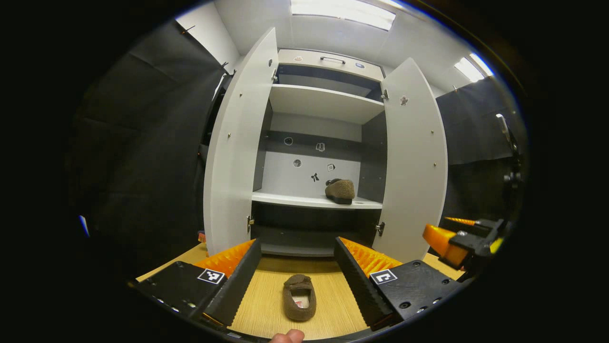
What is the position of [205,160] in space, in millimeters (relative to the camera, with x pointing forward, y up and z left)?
(838, 95, 632)

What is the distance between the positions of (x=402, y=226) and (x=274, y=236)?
449 mm

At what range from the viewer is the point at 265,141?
0.68 m

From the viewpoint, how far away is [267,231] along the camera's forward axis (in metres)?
0.56

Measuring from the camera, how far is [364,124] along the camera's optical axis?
733 mm

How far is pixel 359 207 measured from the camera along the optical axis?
18.61 inches

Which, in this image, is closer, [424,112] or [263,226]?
[424,112]

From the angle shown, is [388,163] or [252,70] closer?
[252,70]

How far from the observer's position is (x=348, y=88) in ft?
2.08

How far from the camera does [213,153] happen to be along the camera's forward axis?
0.20 meters

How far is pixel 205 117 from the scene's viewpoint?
0.82 metres

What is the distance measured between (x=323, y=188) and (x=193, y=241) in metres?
0.93

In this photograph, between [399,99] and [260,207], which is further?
[260,207]

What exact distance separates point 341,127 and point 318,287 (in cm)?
81.7

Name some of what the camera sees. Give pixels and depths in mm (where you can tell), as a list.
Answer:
- brown slipper [300, 297]
- wooden floor [266, 305]
- shoe cabinet [316, 102]: 596 mm

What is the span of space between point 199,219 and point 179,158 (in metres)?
0.47

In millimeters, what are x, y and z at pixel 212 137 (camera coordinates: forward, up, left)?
(202, 63, 141)

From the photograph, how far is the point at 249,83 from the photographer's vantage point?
270 mm
